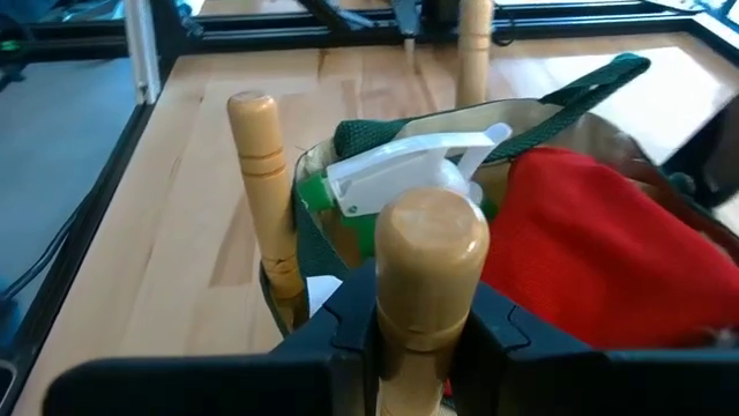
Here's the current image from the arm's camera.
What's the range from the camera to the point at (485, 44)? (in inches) 8.2
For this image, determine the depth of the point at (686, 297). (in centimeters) 11.7
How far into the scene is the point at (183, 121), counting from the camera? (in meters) 0.407
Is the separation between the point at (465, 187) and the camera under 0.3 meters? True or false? true
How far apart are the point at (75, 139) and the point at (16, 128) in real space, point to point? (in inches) 3.0
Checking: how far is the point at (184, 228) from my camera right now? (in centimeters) 31.5
